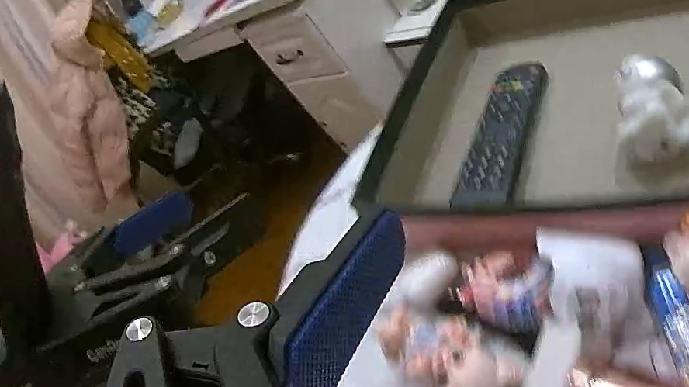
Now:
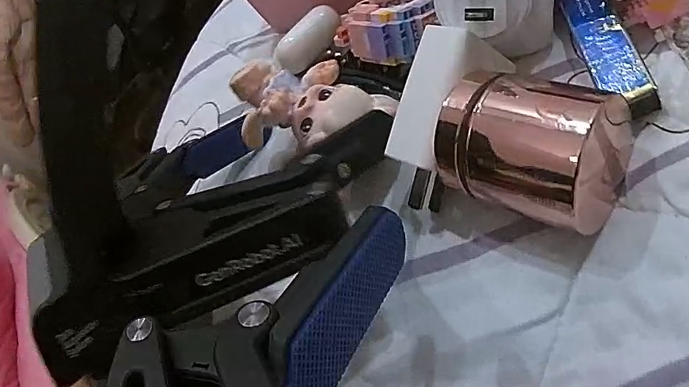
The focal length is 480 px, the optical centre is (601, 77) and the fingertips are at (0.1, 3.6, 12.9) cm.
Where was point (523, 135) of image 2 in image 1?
out of view
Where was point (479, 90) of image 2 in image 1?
[590, 378]
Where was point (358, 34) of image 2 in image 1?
[483, 301]
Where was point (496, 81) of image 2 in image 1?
[602, 372]
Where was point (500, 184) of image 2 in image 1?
out of view
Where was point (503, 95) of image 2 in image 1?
[607, 384]
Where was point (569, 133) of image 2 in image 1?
out of view
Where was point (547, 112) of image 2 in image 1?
out of view
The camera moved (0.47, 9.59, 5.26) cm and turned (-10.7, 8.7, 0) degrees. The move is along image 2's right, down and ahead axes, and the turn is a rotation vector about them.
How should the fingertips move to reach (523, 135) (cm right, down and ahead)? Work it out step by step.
Same point in image 1: out of view, so can't triangulate
Depth by eye ~ 13.5 cm
Right of the camera = (x - centre x) * depth / focal length = (523 - 601) * 13.5 / 480 = -2.2 cm
Down from the camera = (y - centre y) * depth / focal length = (135 - 77) * 13.5 / 480 = 1.6 cm
From the fingertips = (right, down, depth) - fingertips = (-2.2, 1.6, 13.5) - (0.1, 3.6, 12.9) = (-2.3, -2.0, 0.6) cm
If I closed now, would that point be between the fingertips? maybe
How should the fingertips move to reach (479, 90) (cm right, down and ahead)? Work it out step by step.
Same point in image 1: (590, 378)
Lens distortion: too large to triangulate
Depth by eye ~ 14.7 cm
Right of the camera = (x - centre x) * depth / focal length = (479 - 601) * 14.7 / 480 = -3.7 cm
Down from the camera = (y - centre y) * depth / focal length = (90 - 77) * 14.7 / 480 = 0.4 cm
From the fingertips = (right, down, depth) - fingertips = (-3.7, 0.4, 14.7) - (0.1, 3.6, 12.9) = (-3.8, -3.2, 1.8) cm
If I closed now, would that point be between the fingertips? no
